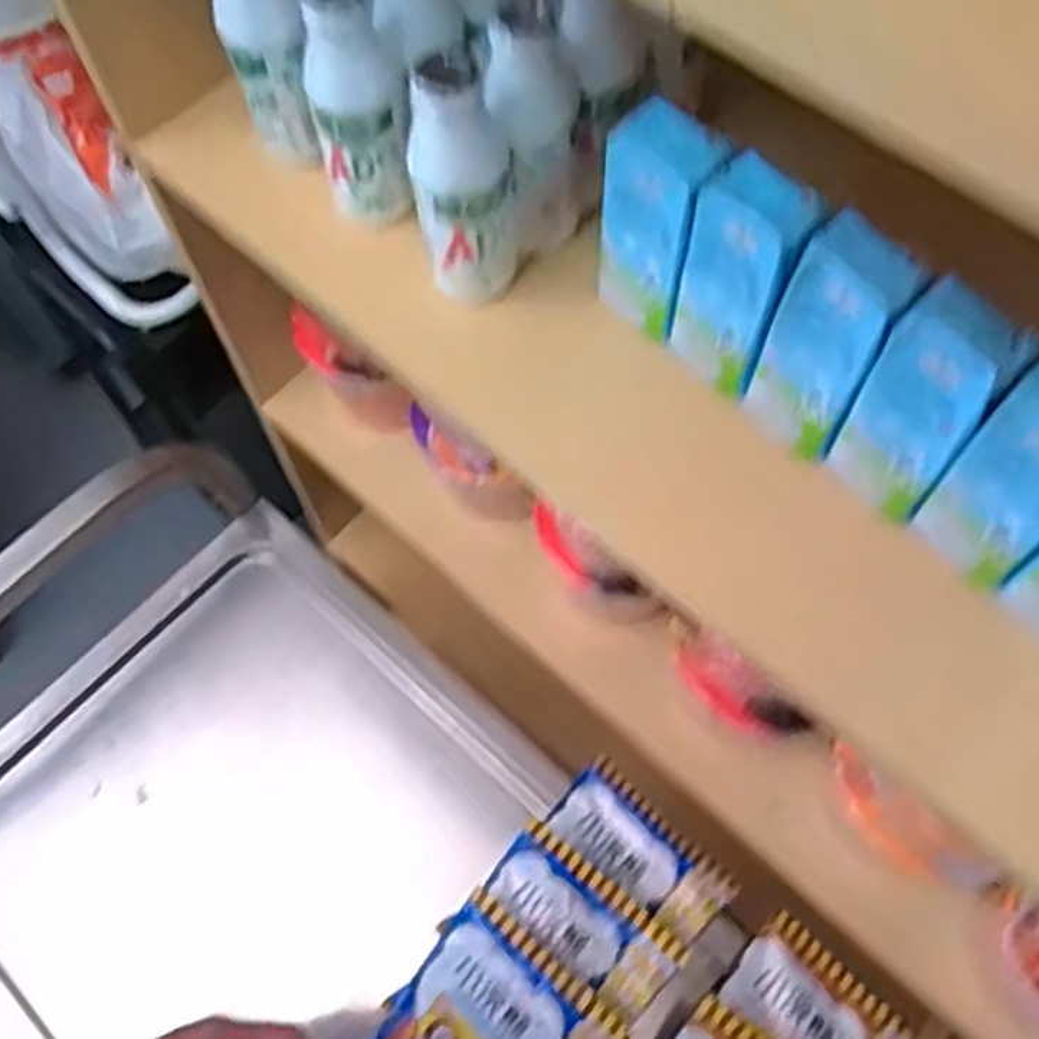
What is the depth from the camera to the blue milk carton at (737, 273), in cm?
48.7
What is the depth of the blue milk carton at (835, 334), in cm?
47.0
